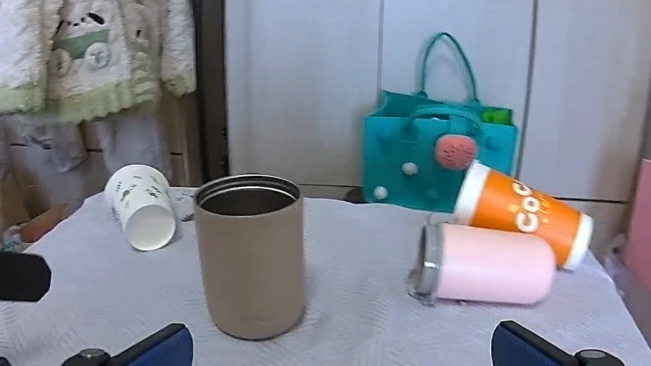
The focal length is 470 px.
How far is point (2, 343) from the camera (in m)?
0.289
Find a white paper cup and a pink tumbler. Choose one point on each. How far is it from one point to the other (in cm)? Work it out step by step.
White paper cup: pixel (138, 193), depth ≈ 43.0 cm
Pink tumbler: pixel (467, 264), depth ≈ 35.6 cm
Difference across the image ≈ 30.7 cm
Depth difference = 43.0 - 35.6 = 7.4 cm
Distance = √(difference across the image² + depth difference²) = √(30.7² + 7.4²) = 31.6 cm
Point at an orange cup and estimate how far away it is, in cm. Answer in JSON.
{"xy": [491, 199], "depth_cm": 42.9}
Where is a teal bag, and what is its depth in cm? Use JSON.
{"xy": [401, 134], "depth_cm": 85.6}
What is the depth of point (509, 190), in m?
0.431
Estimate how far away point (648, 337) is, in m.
0.884
